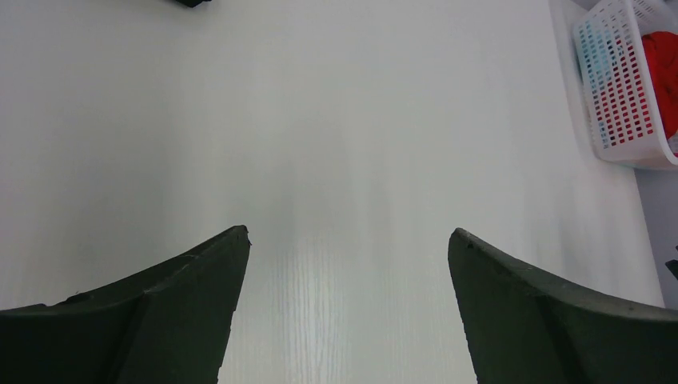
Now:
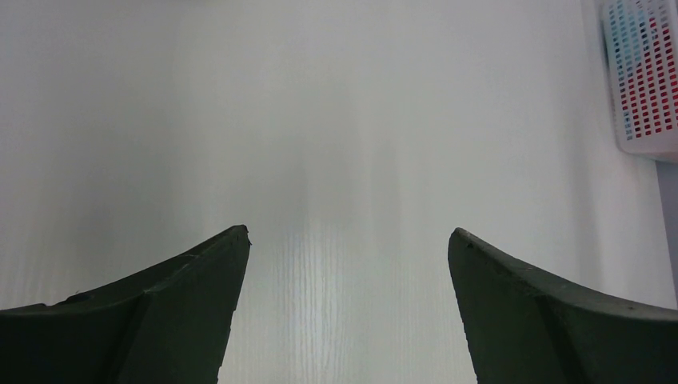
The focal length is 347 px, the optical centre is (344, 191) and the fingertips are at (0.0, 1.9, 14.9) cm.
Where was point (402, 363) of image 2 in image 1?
[395, 361]
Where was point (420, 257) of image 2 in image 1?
[412, 258]
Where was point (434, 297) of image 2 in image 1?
[426, 297]
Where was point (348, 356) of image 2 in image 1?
[341, 353]
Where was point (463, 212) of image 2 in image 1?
[452, 215]
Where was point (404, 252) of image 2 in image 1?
[396, 253]
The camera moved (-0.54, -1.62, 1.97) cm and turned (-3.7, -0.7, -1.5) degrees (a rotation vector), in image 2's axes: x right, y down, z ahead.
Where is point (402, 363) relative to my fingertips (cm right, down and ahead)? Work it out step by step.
Same point in image 1: (395, 361)
Lens distortion: small
With the camera's turn undone = (395, 361) rotated by (3.7, 0.7, 1.5) degrees = (394, 336)
Disparity in y = 336 - 363 = -27 px
Pixels from centre = 336 - 191 = 145 px
Depth = (focal length * move down - pixels from centre * move ahead) / disparity = (347 * (-1.62) - 145 * 1.97) / (-27) = (-562.14 - 285.65) / (-27) = -847.79 / (-27) = 31.4 cm
Right of the camera = (x - centre x) * depth / focal length = (402 - 344) * 31.4 / 347 = 5.2 cm
Down from the camera = (y - centre y) * depth / focal length = (363 - 191) * 31.4 / 347 = 15.6 cm
Offset = (right, down, depth) - fingertips = (5.2, 15.6, 31.4) - (0.0, 1.9, 14.9) = (5.2, 13.7, 16.5) cm
Would the fingertips close on that exact spot? no
